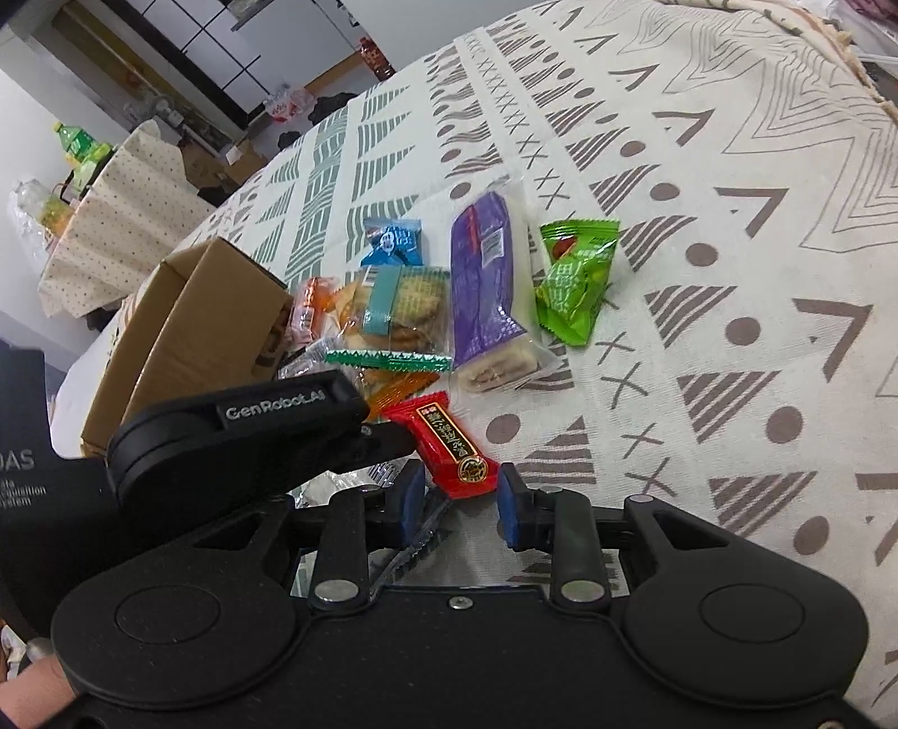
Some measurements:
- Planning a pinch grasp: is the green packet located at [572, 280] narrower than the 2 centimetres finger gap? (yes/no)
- no
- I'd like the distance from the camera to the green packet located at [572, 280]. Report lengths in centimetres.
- 17.8 centimetres
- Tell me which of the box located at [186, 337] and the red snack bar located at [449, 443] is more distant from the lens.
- the box
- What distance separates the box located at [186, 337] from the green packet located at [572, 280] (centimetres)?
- 23.1 centimetres
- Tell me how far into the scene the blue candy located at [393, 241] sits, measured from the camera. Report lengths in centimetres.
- 25.3 centimetres
